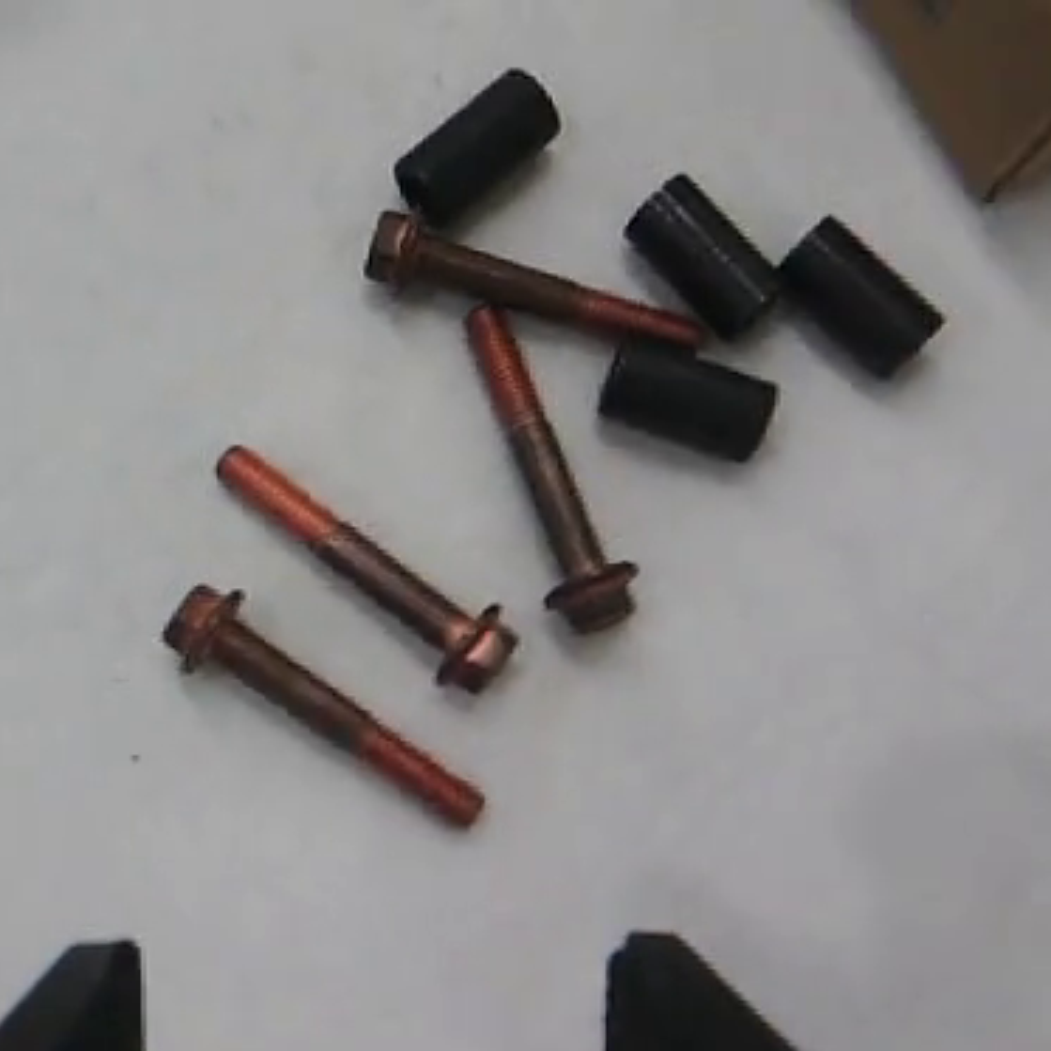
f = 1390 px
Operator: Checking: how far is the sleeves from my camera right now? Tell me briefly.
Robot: Around 291 millimetres.
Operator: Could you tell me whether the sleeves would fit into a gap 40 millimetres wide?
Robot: yes
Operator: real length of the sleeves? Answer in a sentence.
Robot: It's 34 millimetres long.
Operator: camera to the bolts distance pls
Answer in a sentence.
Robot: That's 283 millimetres.
